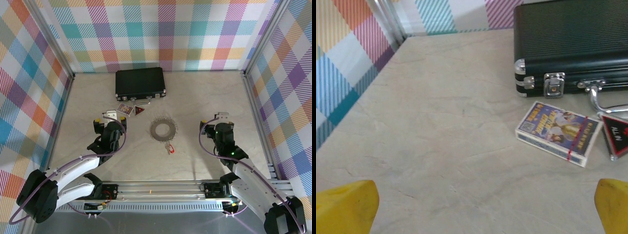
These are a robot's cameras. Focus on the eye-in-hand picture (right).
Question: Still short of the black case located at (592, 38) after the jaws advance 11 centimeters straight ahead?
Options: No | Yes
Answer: Yes

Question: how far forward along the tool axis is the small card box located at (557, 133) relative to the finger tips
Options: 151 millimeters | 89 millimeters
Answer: 151 millimeters

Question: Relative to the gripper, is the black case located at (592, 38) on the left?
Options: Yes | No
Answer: No

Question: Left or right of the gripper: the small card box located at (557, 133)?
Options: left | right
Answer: right

